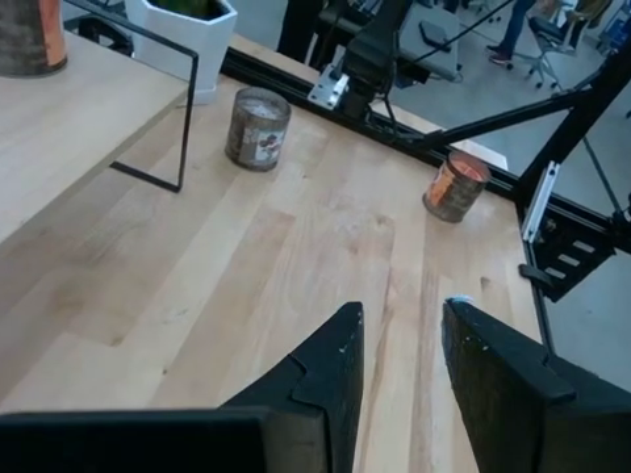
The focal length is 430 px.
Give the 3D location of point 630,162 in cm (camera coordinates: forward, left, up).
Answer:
(357.9, -286.8, 68.0)

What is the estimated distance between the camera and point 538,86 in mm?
4179

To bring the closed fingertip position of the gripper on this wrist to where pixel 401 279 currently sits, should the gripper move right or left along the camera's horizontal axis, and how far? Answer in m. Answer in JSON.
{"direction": "right", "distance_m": 0.092}

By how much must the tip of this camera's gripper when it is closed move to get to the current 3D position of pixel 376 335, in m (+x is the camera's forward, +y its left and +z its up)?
(0.371, -0.048, -0.093)

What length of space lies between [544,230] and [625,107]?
5391mm

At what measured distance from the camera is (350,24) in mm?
976

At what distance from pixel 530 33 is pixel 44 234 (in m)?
5.429

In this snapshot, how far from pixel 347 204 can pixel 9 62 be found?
1.319 ft

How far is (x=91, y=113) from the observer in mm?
366

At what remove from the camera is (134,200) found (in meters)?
0.512

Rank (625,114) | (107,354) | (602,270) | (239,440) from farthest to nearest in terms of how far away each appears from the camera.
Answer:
1. (625,114)
2. (602,270)
3. (107,354)
4. (239,440)

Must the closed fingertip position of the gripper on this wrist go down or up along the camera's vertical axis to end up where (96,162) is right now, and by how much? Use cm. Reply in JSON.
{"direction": "up", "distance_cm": 7.5}

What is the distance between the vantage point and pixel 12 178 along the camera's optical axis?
29.8cm

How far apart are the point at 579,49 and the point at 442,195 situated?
4959mm

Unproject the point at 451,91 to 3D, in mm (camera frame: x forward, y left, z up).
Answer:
(3308, -1088, 1160)

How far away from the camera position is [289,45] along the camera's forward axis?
3.529 ft

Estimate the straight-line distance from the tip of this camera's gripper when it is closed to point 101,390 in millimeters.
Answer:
335

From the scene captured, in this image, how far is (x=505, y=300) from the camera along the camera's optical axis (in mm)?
586

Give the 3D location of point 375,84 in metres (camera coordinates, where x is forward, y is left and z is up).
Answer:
(0.753, -0.108, 0.270)

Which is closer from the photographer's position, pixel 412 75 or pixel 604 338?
pixel 412 75

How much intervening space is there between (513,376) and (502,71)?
15.716ft

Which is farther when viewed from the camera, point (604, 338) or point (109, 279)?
point (604, 338)

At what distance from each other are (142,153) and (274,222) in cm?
19.1

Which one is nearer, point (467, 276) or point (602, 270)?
point (467, 276)

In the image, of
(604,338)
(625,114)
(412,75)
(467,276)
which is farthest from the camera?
(625,114)

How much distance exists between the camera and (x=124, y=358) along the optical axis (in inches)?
15.11

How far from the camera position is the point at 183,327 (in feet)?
1.374
